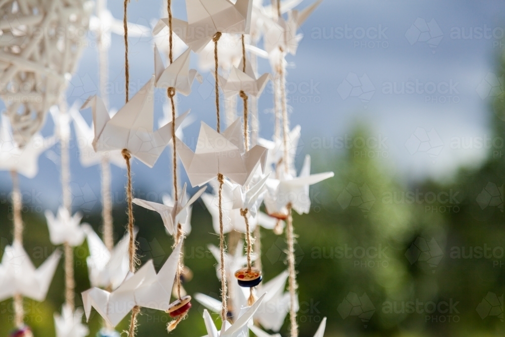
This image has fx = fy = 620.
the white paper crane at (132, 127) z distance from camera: 50.5 centimetres
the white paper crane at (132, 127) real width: 7.5 centimetres
